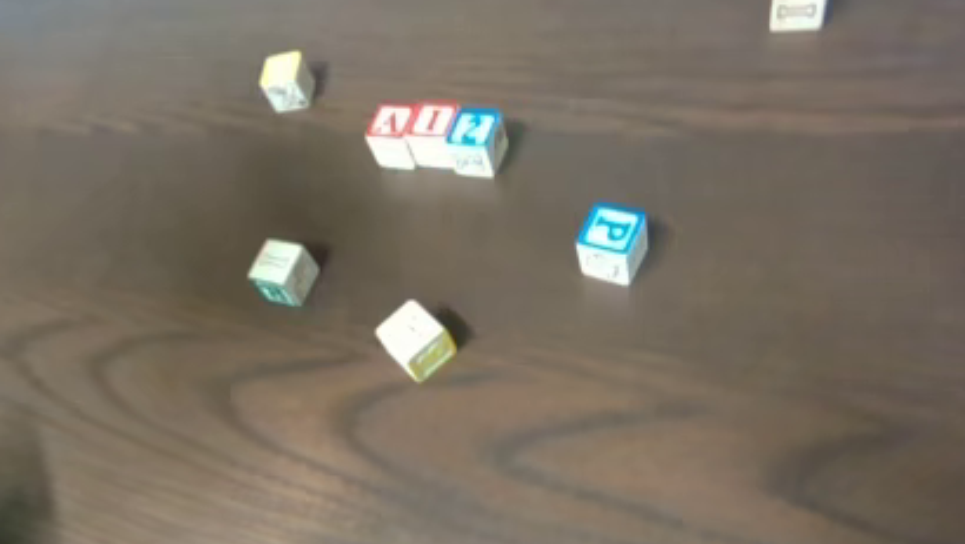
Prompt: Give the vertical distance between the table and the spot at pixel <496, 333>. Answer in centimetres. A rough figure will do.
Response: It's 0 centimeters up.

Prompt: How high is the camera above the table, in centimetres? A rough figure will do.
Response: It's 39 centimeters up.

